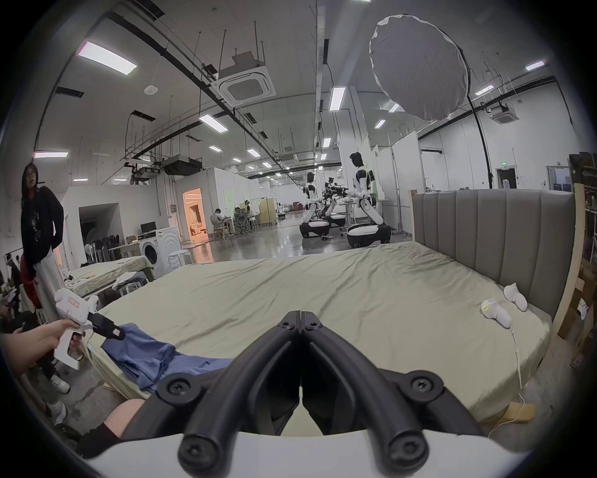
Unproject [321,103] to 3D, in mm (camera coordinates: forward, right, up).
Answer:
(5620, 909, 5369)

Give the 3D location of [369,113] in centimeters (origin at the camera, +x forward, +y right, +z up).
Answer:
(621.6, 321.1, 565.6)

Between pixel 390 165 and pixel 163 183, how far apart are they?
28.763 ft

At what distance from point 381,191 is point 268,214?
18.091ft

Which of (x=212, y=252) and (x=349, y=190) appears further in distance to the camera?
(x=212, y=252)

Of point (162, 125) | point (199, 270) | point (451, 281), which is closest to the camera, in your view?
point (451, 281)

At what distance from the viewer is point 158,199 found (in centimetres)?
642.3

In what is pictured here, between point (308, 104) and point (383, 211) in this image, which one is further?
point (308, 104)

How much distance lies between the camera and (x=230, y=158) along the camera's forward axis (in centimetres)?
798.0

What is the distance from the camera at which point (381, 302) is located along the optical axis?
1.741 ft

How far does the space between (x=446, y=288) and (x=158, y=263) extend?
11.398 feet

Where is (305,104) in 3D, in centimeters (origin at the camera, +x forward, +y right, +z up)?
(606.8, 28.9, 566.1)

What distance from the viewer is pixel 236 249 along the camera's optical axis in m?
4.478

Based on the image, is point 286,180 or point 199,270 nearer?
point 199,270

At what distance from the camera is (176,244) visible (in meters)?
2.730

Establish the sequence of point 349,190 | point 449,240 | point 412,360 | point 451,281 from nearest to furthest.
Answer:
point 412,360
point 451,281
point 449,240
point 349,190

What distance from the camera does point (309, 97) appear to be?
5674 millimetres

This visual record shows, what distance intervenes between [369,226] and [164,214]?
830.4 cm

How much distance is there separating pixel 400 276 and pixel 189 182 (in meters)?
8.922

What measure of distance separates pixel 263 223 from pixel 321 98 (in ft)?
19.673

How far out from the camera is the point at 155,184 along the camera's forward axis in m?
6.287

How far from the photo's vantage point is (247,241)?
18.002 feet

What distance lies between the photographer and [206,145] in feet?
24.198
